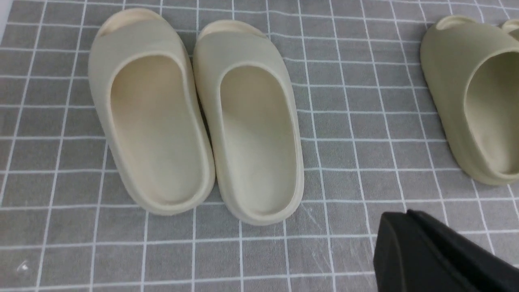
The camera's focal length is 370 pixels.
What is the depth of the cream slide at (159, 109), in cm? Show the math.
Physical size ≈ 10.0 cm
Edge pixels: (101, 124), (196, 100)
Size in the image = √((196 − 101)² + (124 − 100)²) = 98 px
Depth = focal length × physical size / size in the image = 370 × 10.0 / 98 = 37.8 cm
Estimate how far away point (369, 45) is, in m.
0.511
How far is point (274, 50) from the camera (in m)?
0.426
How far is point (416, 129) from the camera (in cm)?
46.6
